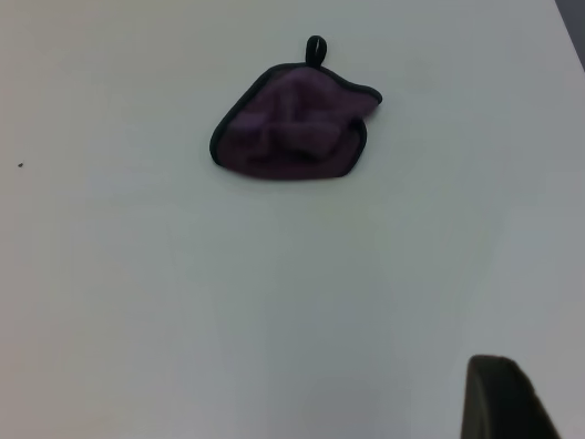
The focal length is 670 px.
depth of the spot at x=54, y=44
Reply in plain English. The spot at x=54, y=44 sits about 26.2 in away.
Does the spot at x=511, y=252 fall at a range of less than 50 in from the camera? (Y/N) Y
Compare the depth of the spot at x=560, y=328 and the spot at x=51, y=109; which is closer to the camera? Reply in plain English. The spot at x=560, y=328, it seems.
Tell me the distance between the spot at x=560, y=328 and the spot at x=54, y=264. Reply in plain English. Looks like 15.6 in.
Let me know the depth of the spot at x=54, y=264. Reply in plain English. Around 21.2 in.
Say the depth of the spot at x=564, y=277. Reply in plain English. Maybe 21.3 in.
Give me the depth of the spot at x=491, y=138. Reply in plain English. Approximately 24.3 in.
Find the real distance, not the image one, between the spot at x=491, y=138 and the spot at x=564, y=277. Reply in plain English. Best guess: 5.8 in.
